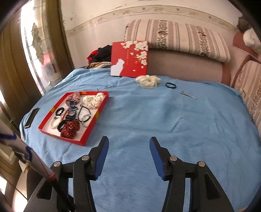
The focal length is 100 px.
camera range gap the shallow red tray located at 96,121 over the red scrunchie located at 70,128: 7.9 cm.
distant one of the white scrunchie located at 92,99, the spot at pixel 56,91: The spot at pixel 56,91.
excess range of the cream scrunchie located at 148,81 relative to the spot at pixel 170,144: 22.6 cm.
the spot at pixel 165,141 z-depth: 25.9 cm.
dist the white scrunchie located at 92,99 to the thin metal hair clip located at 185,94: 41.5 cm.
